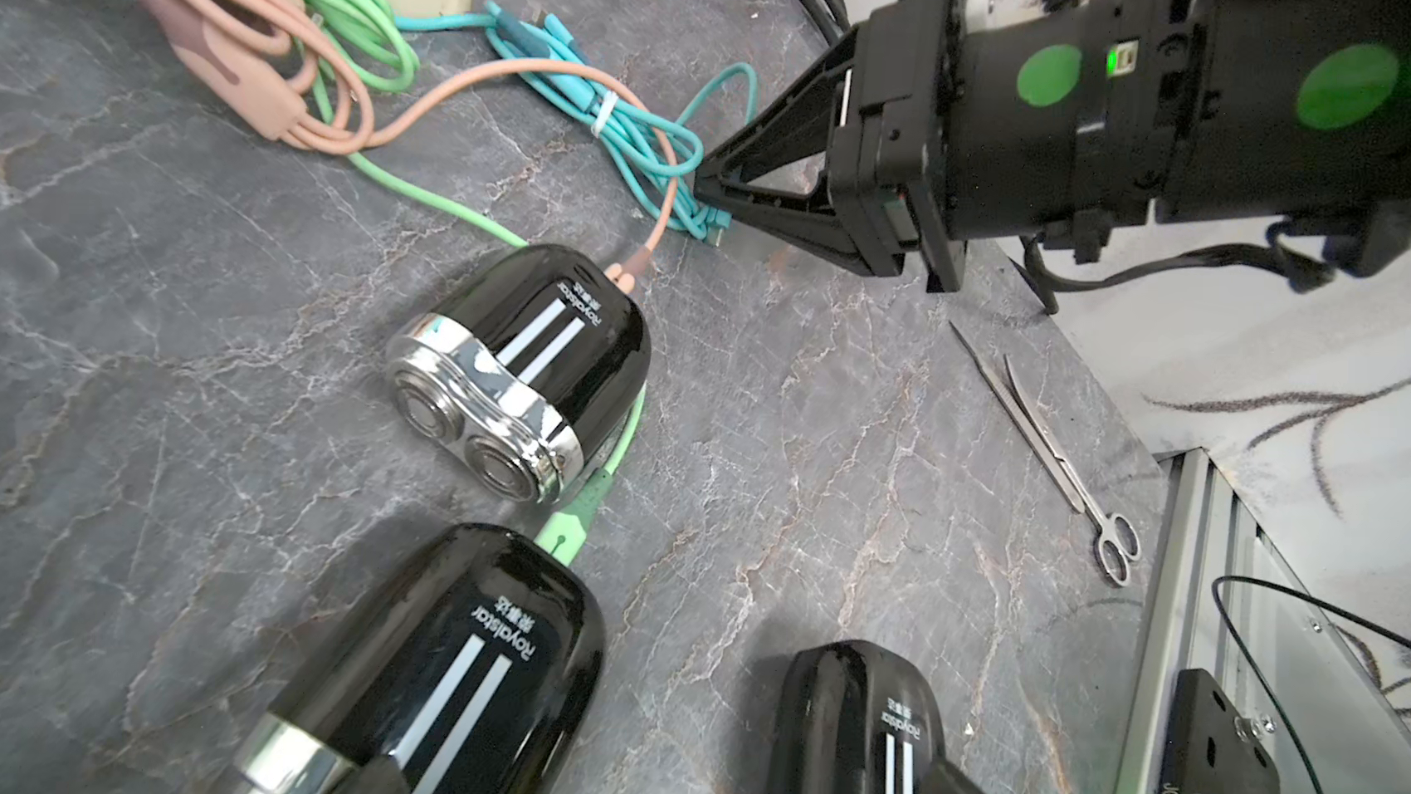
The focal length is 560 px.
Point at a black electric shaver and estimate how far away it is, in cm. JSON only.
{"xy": [517, 373], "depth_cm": 13.2}
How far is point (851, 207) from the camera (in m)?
0.171
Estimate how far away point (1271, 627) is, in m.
0.364
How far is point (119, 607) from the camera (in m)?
0.112
